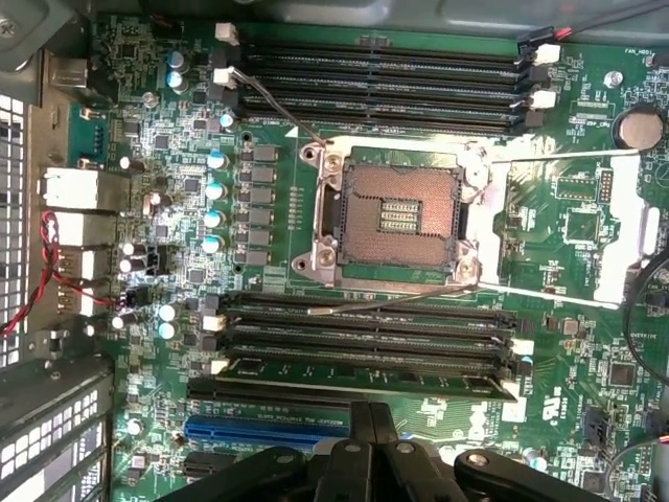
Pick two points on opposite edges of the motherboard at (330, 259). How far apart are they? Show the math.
Physical span: about 24.3 cm
Opposite edges: (82, 259), (643, 259)
Span in pixels = 643 - 82 = 561 px
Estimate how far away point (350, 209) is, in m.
0.207
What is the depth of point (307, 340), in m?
0.210
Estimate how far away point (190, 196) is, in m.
0.210
